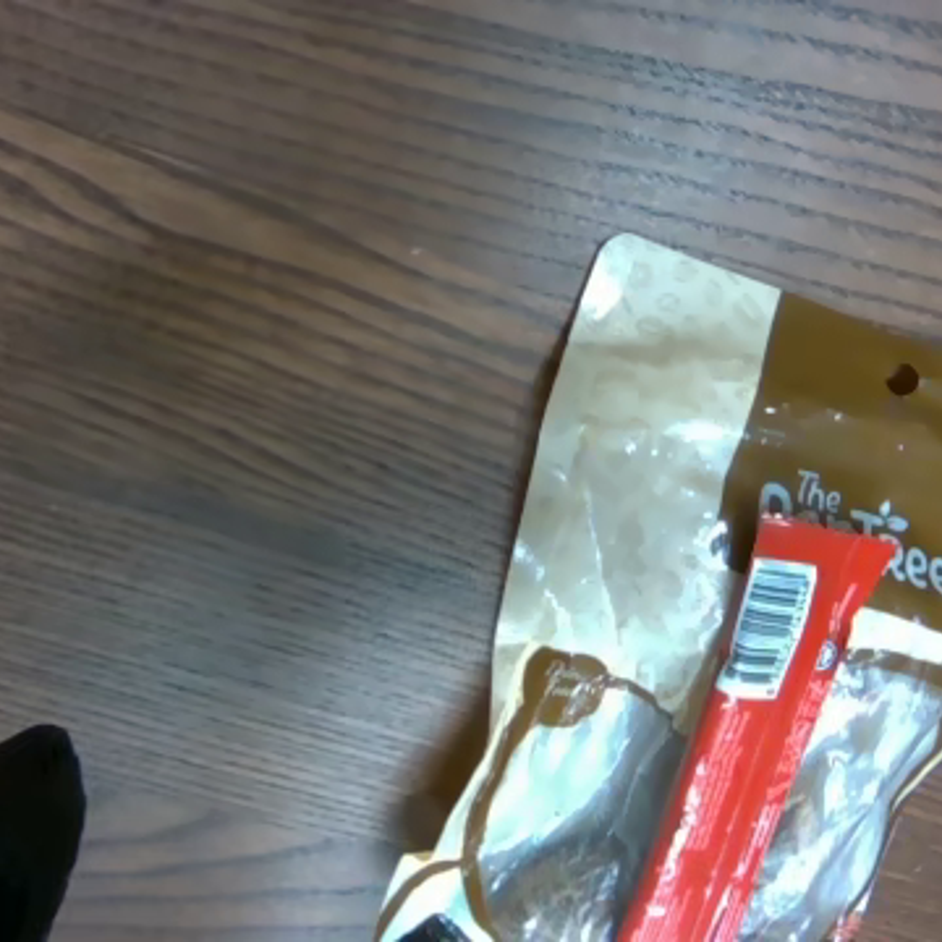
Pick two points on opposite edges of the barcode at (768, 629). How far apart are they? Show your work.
Real size ≈ 3.2 cm
Opposite edges: (748, 697), (788, 564)
Size in the image = √((788 - 748)² + (697 - 564)²) = 139 px
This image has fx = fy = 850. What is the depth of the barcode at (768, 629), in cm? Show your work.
Distance from the camera = focal length · real size / size in the image = 850 · 3.2 / 139 = 19.6 cm
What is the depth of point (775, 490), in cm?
19.7
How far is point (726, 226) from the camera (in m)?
0.195
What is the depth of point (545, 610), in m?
0.214
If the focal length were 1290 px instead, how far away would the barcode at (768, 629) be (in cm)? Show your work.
Distance from the camera = focal length · real size / size in the image = 1290 · 3.2 / 139 = 29.7 cm
